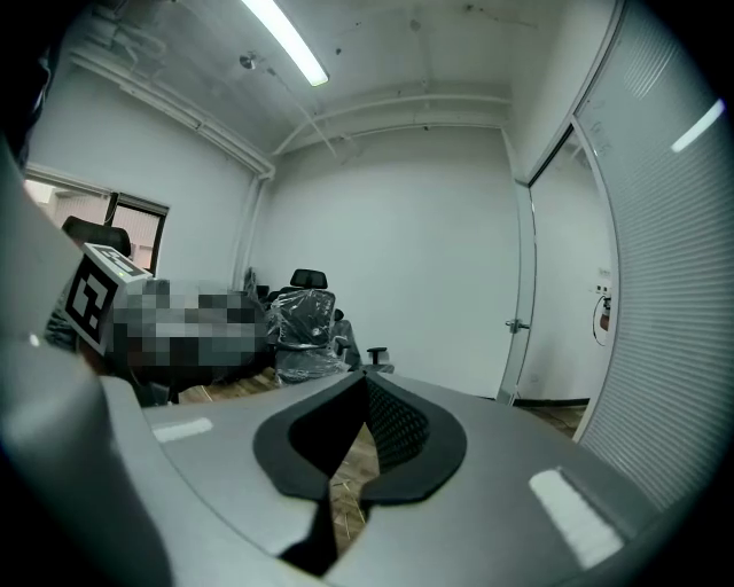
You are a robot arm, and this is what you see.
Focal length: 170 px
Seen from the camera, pixel (368,355) lies at a depth of 1.84 m.
Pixel (462,196) is at a depth of 1.61 m.
The camera is separated from pixel (499,190) by 1.47 m.
The Euclidean distance from pixel (304,255) to pixel (335,227) measures 0.54 m.
From pixel (499,190) to pixel (514,294) it is 1.13 m.
Pixel (514,294) has a depth from the camera of 1.41 m.
Pixel (376,257) and pixel (304,255) differ in depth, and the closer of them is pixel (376,257).
The distance from the camera to pixel (335,227) is 2.04 m.
